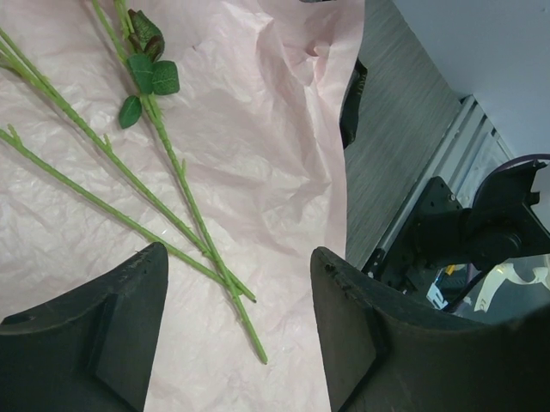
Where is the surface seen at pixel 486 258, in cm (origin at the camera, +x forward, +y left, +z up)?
(38.6, -21.0, -5.3)

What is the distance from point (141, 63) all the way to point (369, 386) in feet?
0.953

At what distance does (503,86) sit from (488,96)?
27mm

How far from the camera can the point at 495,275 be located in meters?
0.547

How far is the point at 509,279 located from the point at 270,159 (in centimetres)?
42.7

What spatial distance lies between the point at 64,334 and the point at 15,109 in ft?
0.866

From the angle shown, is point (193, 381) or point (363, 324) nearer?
point (363, 324)

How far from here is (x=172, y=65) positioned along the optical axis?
0.317 meters

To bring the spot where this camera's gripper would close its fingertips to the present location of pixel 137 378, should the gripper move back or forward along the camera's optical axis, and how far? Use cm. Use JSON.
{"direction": "back", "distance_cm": 4.6}

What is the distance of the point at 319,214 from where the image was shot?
375 millimetres

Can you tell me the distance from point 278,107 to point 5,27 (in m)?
0.238

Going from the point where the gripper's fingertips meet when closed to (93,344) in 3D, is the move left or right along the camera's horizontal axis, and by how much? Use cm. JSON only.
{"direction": "left", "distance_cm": 2.2}

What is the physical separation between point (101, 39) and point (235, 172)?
0.526 ft

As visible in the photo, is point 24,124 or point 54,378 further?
point 24,124

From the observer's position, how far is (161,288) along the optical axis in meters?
0.134

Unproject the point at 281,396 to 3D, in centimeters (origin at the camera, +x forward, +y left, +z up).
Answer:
(32.4, -0.5, -16.7)

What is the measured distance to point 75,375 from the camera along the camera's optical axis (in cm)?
6.4

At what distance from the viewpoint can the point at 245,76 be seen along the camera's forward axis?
369mm

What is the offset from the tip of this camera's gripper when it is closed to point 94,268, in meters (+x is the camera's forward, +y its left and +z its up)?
(0.113, 0.118, -0.027)

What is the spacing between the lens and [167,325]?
282 mm

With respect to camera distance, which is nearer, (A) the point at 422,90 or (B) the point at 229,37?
(B) the point at 229,37

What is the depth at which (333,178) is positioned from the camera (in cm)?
38.5

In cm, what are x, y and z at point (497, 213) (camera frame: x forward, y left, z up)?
(36.6, -20.8, -0.7)

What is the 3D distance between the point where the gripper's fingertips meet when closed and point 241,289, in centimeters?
18.4

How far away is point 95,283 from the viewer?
0.095 m

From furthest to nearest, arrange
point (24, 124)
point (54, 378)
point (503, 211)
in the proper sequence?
1. point (503, 211)
2. point (24, 124)
3. point (54, 378)

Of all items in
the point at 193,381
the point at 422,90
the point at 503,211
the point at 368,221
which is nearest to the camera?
the point at 193,381
